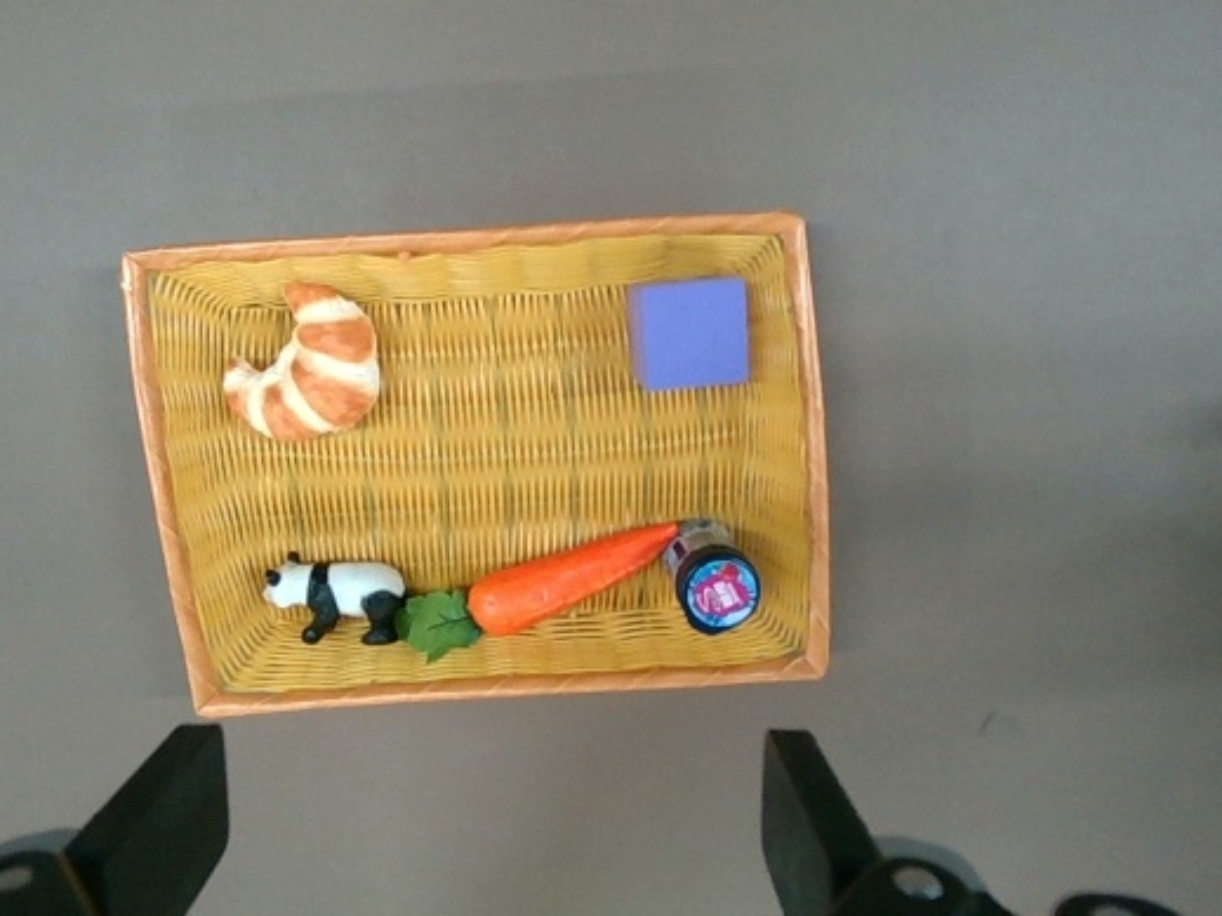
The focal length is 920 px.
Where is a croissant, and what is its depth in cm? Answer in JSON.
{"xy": [321, 382], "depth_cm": 54.4}
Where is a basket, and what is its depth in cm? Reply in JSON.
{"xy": [509, 446], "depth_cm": 60.0}
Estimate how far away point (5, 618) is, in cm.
61.5
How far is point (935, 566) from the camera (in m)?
0.624
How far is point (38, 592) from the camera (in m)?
0.613
